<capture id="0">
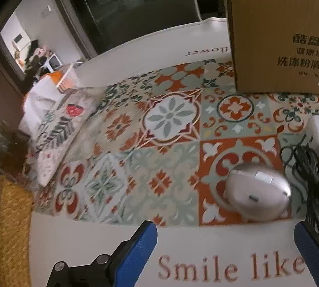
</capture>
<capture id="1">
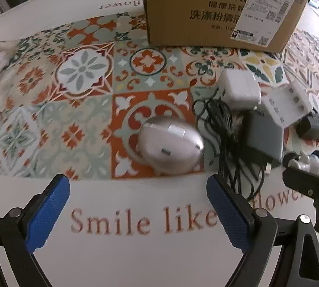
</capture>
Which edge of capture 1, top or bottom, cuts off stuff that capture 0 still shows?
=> top
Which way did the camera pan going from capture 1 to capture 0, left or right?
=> left
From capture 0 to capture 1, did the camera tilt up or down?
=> down
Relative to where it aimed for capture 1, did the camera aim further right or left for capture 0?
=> left
